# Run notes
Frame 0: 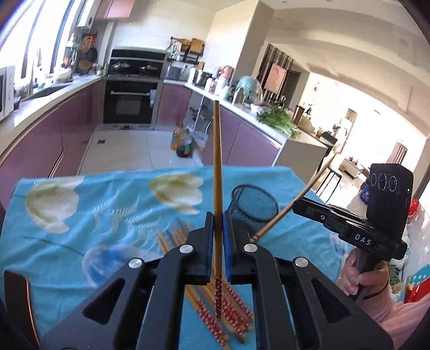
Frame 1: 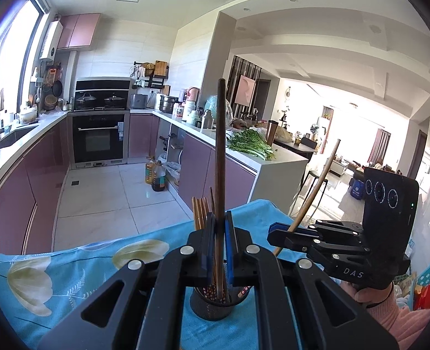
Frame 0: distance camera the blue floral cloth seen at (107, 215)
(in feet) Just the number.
0.8

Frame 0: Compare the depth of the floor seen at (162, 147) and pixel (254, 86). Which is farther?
floor seen at (162, 147)

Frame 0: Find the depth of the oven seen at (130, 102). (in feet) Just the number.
6.3

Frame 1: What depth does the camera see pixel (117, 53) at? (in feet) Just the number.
5.8

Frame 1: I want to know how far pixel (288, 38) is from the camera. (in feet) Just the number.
5.5

